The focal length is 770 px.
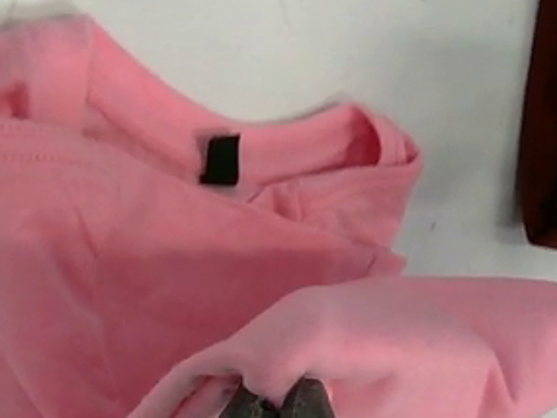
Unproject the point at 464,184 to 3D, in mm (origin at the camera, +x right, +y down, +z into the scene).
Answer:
(105, -13, 434)

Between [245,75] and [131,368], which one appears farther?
[245,75]

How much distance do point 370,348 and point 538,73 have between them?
1.161ft

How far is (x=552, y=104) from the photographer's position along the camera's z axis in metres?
0.465

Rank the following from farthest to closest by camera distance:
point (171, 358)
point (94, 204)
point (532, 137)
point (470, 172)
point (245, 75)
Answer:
point (532, 137)
point (470, 172)
point (245, 75)
point (171, 358)
point (94, 204)

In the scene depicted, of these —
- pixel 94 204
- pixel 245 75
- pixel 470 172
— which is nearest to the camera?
pixel 94 204

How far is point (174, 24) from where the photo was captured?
0.276 m

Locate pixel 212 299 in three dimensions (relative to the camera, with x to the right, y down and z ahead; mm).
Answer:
(-24, 34, 283)

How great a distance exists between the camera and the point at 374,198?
34.7 centimetres

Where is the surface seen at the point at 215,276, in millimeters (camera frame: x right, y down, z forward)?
(-23, 25, 283)

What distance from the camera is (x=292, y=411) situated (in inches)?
4.66

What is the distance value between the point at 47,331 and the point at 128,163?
59mm

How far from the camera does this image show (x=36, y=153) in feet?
0.737

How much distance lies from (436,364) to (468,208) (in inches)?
10.27

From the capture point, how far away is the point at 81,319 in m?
0.240

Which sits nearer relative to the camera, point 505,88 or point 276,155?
point 276,155

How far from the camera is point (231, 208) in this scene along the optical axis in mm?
285

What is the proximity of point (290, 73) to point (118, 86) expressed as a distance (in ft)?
0.286

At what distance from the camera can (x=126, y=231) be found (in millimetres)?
255

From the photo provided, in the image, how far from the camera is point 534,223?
46.8cm

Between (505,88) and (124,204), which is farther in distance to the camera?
(505,88)

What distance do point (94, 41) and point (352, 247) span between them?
141mm

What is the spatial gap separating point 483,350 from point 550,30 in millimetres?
308
